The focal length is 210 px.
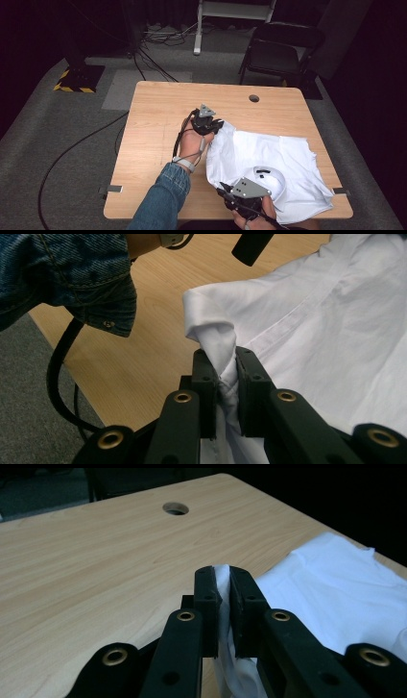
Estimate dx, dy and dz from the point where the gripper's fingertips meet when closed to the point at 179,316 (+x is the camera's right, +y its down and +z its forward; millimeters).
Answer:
(-39, -51, 160)

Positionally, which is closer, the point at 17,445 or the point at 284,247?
the point at 284,247

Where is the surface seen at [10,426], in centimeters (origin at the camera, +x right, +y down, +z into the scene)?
(-72.0, 29.2, 78.0)

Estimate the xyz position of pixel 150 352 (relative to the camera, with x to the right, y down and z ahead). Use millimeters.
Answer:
(-59, 3, 235)

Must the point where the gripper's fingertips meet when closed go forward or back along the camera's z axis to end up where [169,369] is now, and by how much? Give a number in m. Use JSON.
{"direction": "forward", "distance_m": 0.109}

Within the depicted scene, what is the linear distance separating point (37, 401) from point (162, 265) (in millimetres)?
857

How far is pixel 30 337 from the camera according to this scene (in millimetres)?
1046

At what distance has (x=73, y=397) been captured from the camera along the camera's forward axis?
88.4cm

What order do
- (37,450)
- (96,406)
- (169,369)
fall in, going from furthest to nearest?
(37,450) > (169,369) > (96,406)

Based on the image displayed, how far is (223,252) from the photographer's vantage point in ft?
1.262

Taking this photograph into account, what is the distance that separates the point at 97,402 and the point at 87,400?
1.0 cm

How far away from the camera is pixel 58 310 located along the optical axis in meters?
0.268

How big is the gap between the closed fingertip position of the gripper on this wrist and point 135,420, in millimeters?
115

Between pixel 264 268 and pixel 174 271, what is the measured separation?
0.507 feet

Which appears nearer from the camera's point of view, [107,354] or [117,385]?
[117,385]

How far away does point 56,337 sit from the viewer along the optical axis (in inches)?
9.52

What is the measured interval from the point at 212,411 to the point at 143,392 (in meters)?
0.141

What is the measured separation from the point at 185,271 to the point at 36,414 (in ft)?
2.863

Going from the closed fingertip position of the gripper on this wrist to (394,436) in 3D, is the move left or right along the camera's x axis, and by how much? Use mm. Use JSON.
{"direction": "right", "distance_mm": 42}

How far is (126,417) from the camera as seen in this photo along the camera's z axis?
0.188 metres

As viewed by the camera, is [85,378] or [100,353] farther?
[100,353]

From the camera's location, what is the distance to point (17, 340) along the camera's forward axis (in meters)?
1.029

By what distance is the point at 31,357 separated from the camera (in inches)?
38.30

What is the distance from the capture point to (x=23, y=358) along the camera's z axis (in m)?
0.965

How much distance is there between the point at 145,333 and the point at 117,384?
2.88 inches

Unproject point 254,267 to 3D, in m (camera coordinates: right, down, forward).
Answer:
(0.090, -0.143, 0.357)

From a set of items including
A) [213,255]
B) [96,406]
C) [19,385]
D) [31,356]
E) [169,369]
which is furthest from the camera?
[31,356]
